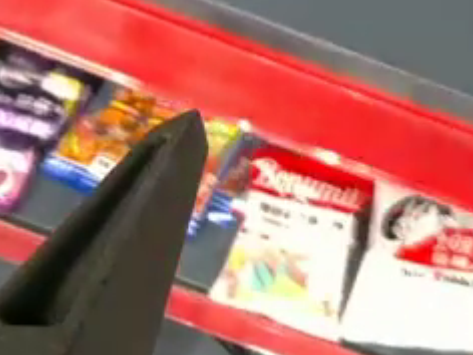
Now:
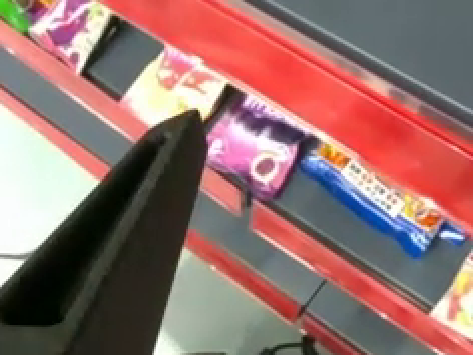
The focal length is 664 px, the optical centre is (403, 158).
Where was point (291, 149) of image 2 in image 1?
[26, 155]
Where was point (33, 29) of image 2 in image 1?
out of view
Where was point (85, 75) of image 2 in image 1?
out of view
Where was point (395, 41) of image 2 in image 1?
out of view
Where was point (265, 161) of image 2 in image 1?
out of view
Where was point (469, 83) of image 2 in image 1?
out of view
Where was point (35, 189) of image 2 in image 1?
out of view
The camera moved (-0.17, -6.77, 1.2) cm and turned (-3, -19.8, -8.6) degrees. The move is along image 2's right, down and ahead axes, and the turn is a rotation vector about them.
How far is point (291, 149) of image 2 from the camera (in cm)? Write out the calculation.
In image 1: (26, 155)
Lens distortion: small
Without the rotation = (26, 155) rotated by (3, 19.8, 8.6) degrees = (293, 88)
Disparity in y = 88 - 149 = -61 px
Pixels from centre = 88 - 158 = -70 px
Depth = (focal length · move down - pixels from centre · move ahead) / disparity = (664 · (-6.77) - (-70) · 1.2) / (-61) = (-4495.28 - (-84)) / (-61) = -4411.28 / (-61) = 72.3 cm
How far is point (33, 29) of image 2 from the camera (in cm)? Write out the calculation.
In image 1: out of view, so can't triangulate
Depth by eye ≈ 83.1 cm
